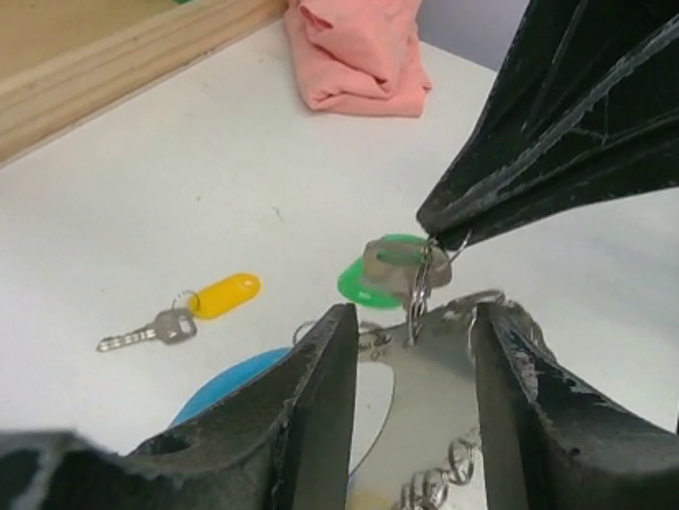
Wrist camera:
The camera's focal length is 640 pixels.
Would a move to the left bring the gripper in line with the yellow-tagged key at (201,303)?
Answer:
Yes.
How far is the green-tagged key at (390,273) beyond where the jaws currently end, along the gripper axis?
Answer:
I'd say 2.2 cm.
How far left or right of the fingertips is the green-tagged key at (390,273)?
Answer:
0.7 cm left or so.
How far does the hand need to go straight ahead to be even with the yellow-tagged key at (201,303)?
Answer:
Approx. 13.4 cm.
